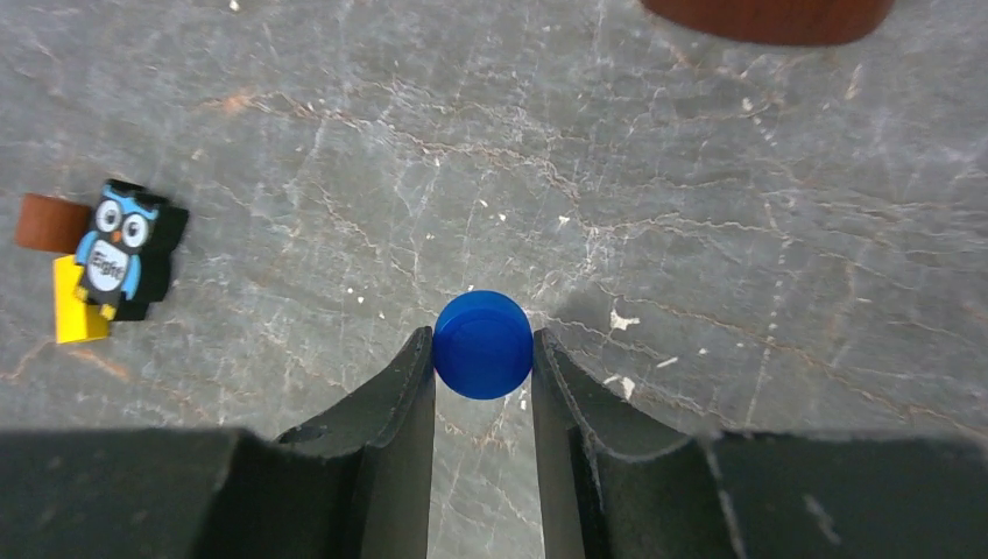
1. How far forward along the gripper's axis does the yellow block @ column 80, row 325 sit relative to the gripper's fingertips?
7.7 centimetres in the pointing direction.
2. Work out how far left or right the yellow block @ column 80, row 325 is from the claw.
I'd say 23.1 centimetres left.
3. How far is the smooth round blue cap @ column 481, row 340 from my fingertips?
It measures 1.8 centimetres.
